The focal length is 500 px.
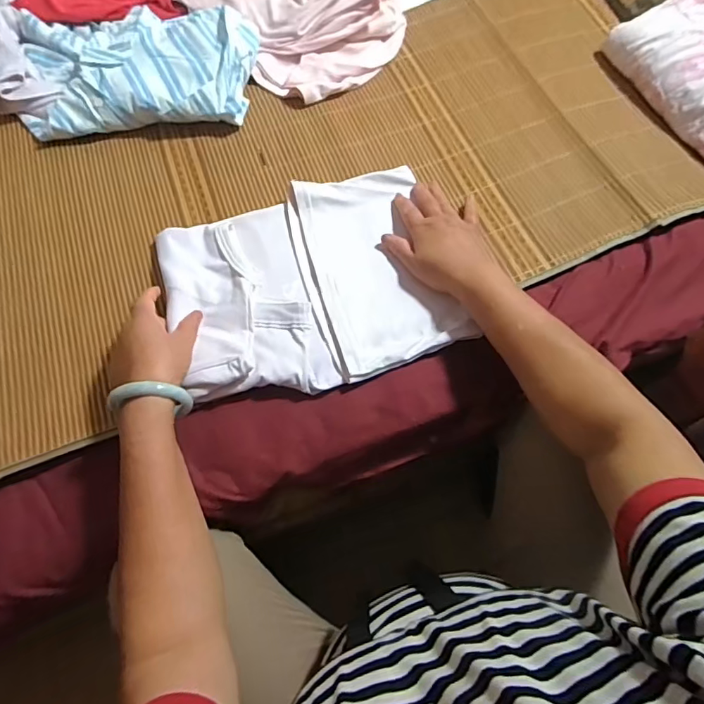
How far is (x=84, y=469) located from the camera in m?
0.52

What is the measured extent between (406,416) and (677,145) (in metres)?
0.51

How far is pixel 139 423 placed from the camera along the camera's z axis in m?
0.44

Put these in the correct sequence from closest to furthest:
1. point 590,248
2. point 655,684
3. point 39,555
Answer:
point 655,684 → point 39,555 → point 590,248

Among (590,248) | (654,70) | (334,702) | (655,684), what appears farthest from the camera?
(654,70)

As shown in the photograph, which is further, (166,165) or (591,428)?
(166,165)

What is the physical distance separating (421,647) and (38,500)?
0.41 metres

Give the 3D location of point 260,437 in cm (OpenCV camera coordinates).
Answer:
(-9.8, 9.2, 53.6)

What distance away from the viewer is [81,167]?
2.249 feet

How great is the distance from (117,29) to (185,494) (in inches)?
28.09

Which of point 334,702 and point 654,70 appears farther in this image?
point 654,70

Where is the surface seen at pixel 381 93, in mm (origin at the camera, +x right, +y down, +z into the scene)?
(43, -380, 733)

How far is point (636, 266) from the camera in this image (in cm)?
58.5

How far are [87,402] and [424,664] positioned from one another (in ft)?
1.42

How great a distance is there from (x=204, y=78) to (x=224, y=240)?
24.7cm

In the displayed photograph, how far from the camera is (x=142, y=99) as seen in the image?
0.67 m

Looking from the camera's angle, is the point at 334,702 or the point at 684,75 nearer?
the point at 334,702

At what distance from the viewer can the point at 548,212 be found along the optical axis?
627 mm

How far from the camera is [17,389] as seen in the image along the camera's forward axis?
1.835 feet

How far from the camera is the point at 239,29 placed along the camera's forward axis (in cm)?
71.6

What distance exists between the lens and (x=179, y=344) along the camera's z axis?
1.651 feet

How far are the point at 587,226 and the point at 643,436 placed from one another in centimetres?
31.1

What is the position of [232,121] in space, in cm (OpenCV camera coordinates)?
(-16.4, -31.8, 68.5)
